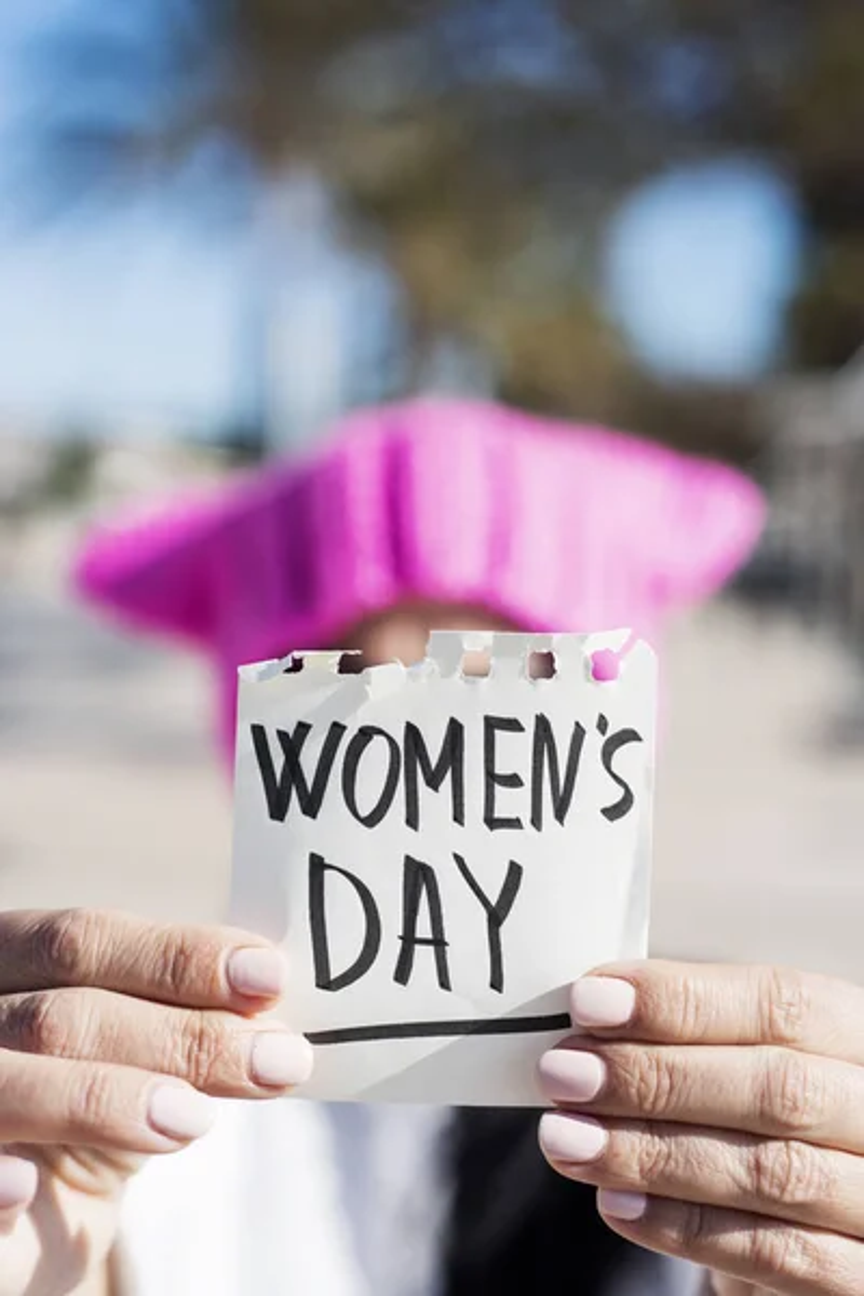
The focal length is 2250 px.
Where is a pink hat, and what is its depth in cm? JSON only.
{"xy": [426, 536], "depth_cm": 83.1}
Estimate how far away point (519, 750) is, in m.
0.531
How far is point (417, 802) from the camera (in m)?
0.533
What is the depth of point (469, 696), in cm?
53.4
